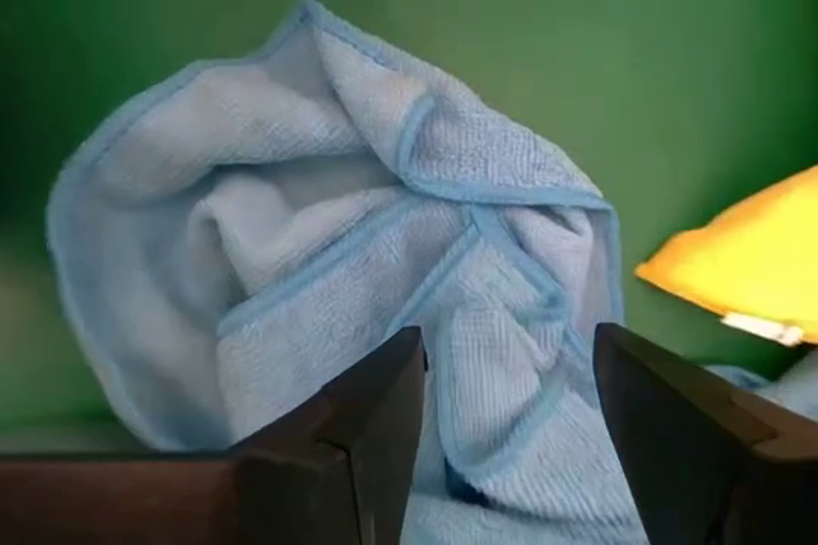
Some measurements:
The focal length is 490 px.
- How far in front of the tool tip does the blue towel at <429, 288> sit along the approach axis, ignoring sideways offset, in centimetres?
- Still 4.1 cm.
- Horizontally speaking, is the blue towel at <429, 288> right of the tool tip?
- No
